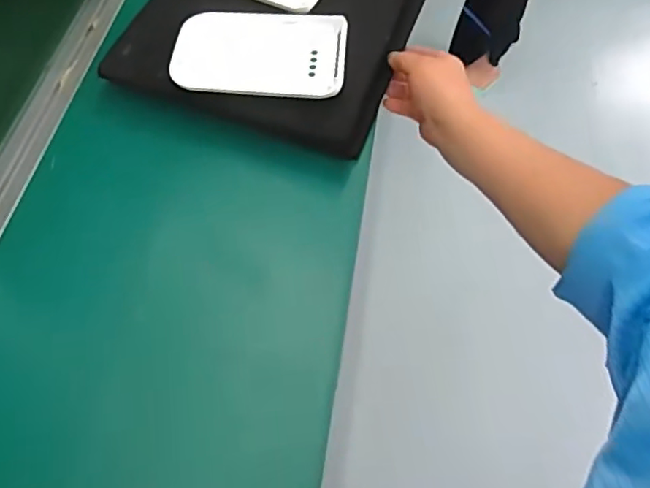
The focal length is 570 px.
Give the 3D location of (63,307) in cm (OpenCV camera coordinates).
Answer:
(-21.4, 4.9, 45.3)

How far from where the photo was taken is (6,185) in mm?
485

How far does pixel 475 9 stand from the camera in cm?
132.1

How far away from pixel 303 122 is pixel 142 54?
0.175m

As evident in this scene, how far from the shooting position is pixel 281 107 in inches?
19.75

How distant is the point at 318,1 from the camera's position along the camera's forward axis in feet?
1.746

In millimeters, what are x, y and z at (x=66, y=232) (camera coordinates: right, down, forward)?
(-222, -11, 467)

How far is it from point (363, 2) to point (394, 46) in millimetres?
58

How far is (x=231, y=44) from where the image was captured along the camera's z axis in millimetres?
504

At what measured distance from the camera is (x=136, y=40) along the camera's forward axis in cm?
51.8

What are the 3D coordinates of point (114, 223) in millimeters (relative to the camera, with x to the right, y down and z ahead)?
(-187, -20, 485)

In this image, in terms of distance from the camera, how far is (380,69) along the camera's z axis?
523 mm

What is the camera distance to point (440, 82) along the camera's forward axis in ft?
1.561

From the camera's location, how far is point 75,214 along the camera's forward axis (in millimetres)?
473

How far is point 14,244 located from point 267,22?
0.303 m
